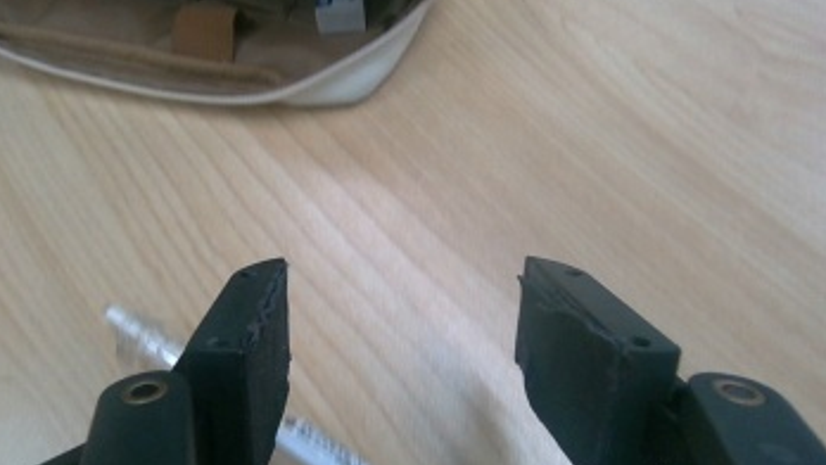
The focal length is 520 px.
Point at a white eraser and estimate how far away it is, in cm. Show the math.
Pixel: (345, 22)
Endpoints: (316, 9), (364, 9)
Size in the image = 364 - 316 = 48 px
Actual size ≈ 1.7 cm
Depth = focal length × actual size / size in the image = 520 × 1.7 / 48 = 18.4 cm
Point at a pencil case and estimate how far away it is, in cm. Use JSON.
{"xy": [207, 43], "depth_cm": 19.1}
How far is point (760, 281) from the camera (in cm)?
14.2
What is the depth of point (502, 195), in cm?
16.3
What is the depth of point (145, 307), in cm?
15.7
